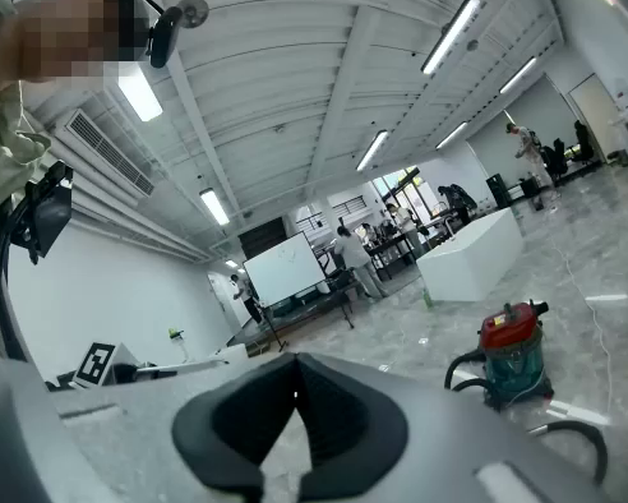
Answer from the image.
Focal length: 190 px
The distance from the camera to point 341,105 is 2.17 m.
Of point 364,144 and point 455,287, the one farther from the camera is point 364,144.
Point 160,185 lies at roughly 2.02 m from the camera.
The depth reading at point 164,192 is 2.16 m.
